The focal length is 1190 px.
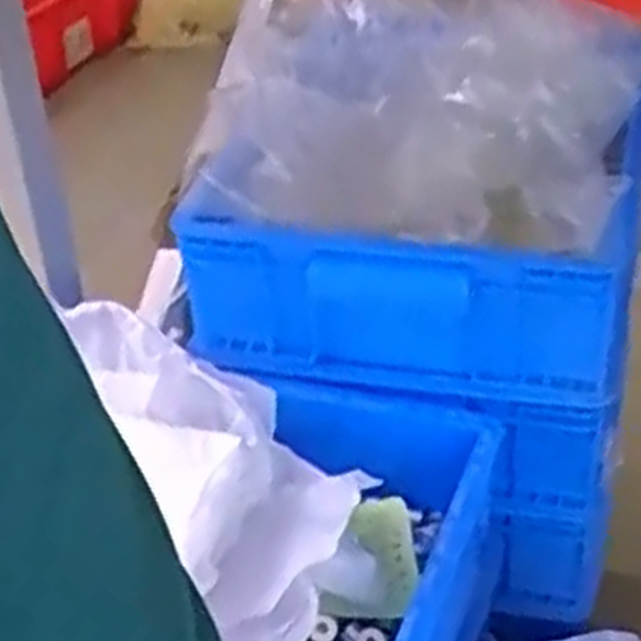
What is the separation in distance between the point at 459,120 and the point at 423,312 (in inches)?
6.65

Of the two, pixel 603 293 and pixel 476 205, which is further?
pixel 476 205

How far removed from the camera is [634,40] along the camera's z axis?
0.953 metres

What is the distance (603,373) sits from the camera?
0.769 m

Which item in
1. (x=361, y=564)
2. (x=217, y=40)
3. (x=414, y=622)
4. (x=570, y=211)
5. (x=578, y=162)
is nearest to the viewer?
(x=414, y=622)

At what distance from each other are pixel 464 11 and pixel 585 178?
21.3 cm

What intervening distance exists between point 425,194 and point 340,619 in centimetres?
31.7

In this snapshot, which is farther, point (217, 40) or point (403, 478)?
point (217, 40)

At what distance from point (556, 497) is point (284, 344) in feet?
0.714

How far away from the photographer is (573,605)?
0.876 metres

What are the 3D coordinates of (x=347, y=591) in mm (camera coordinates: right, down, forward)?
(16, 154, 670)

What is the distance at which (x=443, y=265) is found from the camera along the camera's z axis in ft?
2.404

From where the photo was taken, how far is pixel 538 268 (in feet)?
2.424

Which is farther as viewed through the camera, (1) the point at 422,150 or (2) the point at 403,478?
(1) the point at 422,150

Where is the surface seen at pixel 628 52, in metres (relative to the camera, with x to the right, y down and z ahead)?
(0.243, -0.212, 0.938)

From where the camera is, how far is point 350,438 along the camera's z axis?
30.88 inches

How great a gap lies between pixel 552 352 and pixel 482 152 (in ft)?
0.535

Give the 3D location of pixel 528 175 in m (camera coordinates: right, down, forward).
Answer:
(0.143, -0.100, 0.818)

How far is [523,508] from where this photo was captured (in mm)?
828

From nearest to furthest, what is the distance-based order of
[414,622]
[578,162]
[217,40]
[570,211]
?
[414,622] < [570,211] < [578,162] < [217,40]

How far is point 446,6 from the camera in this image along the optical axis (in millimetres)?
1019

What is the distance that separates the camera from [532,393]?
77.7cm

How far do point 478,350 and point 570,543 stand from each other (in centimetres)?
17.3
